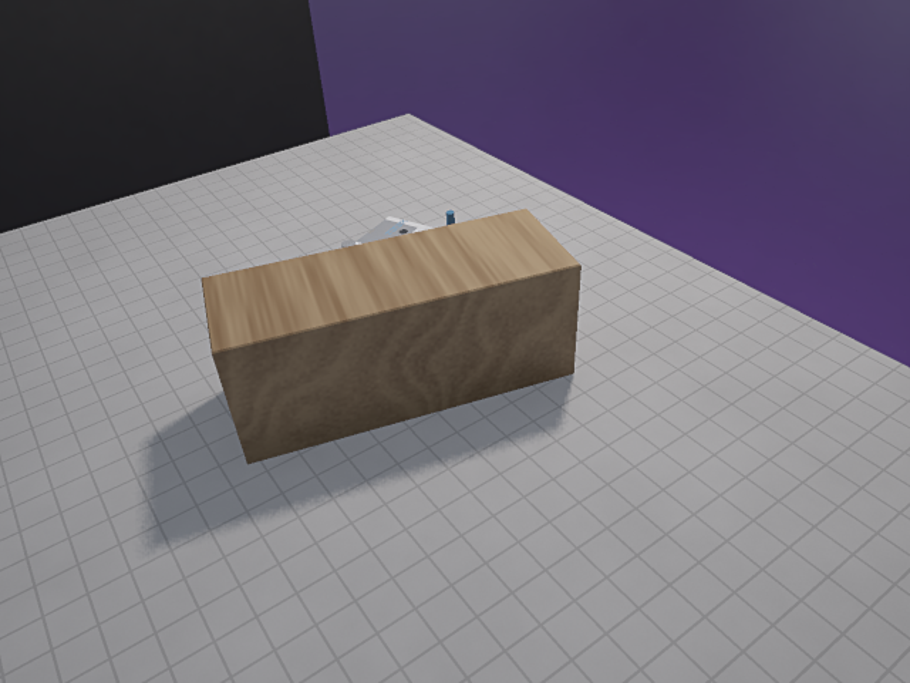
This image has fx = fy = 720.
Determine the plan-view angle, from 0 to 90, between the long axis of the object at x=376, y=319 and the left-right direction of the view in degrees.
~20°
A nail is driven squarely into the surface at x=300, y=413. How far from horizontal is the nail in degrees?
~0°
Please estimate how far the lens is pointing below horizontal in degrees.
~38°
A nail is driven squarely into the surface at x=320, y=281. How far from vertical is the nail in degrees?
~0°
